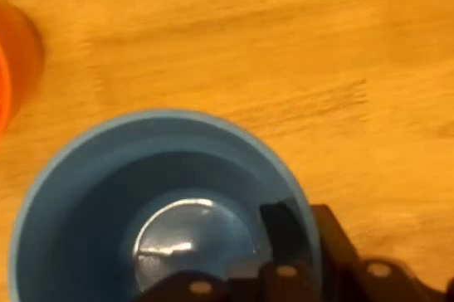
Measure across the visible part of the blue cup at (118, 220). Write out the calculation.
Real size ≈ 7.6 cm
Edge pixels: (9, 264), (279, 158)
Apparent size = √((279 − 9)² + (264 − 158)²) = 290 px
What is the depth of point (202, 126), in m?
0.162
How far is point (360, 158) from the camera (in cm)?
31.4
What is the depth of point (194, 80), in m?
0.305
